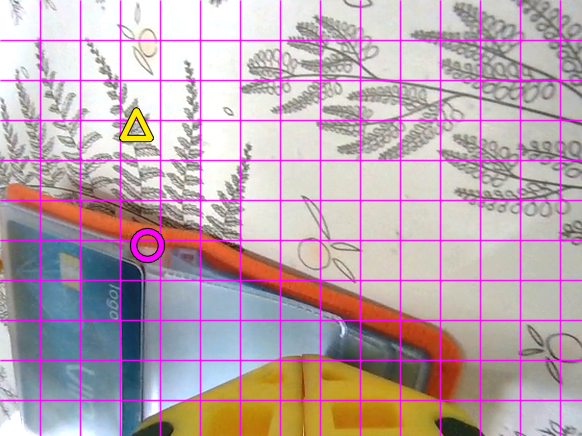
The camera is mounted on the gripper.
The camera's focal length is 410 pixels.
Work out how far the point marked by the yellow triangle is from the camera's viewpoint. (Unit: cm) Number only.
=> 12.1
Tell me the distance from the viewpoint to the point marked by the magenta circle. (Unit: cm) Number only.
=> 11.4
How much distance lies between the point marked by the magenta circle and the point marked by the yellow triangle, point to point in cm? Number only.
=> 3.6
